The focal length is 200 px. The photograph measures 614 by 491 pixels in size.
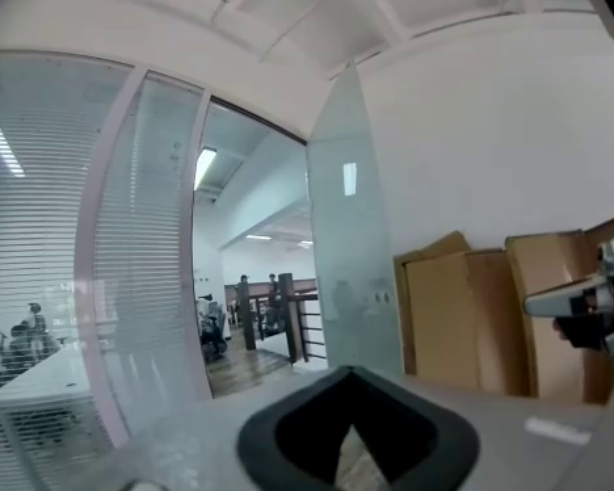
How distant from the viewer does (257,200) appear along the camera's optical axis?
2979 mm

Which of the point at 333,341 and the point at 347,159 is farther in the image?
the point at 333,341

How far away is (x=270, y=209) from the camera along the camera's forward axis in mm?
2710

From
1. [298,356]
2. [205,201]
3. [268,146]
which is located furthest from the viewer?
[205,201]

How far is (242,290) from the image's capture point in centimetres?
329.9

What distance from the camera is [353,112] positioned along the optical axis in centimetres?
84.1

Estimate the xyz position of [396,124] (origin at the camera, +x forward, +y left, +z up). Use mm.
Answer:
(1309, -644, 948)

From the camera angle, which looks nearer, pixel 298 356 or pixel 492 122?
pixel 492 122

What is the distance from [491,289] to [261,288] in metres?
4.177

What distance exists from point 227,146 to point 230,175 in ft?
2.513

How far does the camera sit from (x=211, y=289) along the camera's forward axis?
154.86 inches

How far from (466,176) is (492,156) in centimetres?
21.0

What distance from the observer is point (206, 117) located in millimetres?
1017

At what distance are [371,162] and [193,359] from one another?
1097mm

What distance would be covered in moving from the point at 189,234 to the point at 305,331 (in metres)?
1.762

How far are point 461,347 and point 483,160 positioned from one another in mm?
1062

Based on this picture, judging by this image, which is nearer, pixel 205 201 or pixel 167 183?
pixel 167 183

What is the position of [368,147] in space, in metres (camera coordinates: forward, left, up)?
(0.738, -0.232, 0.398)

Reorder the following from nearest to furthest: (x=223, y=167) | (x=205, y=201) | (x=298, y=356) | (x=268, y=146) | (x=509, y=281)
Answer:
(x=509, y=281)
(x=298, y=356)
(x=268, y=146)
(x=223, y=167)
(x=205, y=201)

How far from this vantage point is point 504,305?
22.69 inches

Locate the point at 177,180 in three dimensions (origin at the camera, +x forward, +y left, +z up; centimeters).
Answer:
(86.4, 60.7, 31.0)

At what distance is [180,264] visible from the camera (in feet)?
2.659

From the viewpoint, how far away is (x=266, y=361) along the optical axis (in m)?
2.476
